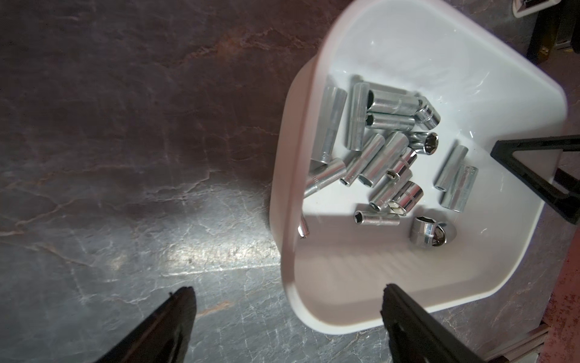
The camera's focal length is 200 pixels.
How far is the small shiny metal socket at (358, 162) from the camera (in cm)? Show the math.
Physical size ≈ 5.0 cm
Edge pixels: (342, 183), (381, 135)
Size in pixels = √((381 - 342)² + (183 - 135)²) = 62 px
Depth = focal length · physical size / size in pixels = 200 · 5.0 / 62 = 16.1 cm
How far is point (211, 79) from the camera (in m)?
0.12
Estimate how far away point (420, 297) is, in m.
0.15
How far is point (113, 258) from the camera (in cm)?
12.2
